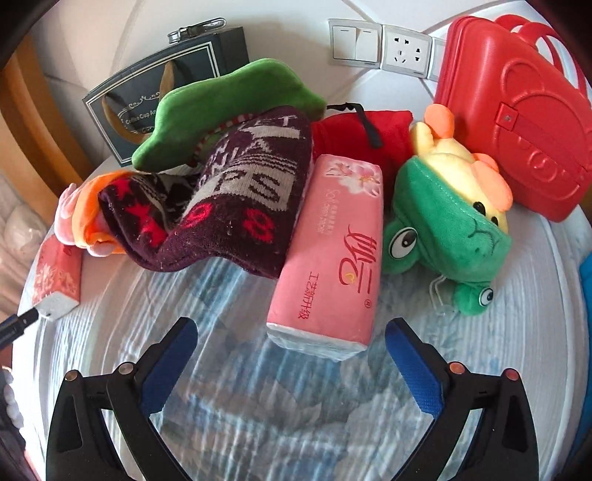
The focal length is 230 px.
* **nearer to lens (pixel (x=308, y=312) / pixel (x=466, y=288)):** pixel (x=308, y=312)
* **pixel (x=466, y=276) depth value:** 129 mm
* **lens-to-pixel (x=258, y=352) distance:** 166 mm
* **closer to camera (pixel (x=211, y=399) vs pixel (x=320, y=138)):** pixel (x=211, y=399)
* **depth at pixel (x=316, y=440):** 127 mm
* **d(pixel (x=258, y=352), pixel (x=211, y=399)):** 58 mm
* **distance from pixel (x=316, y=440) to pixel (x=320, y=138):** 240 mm
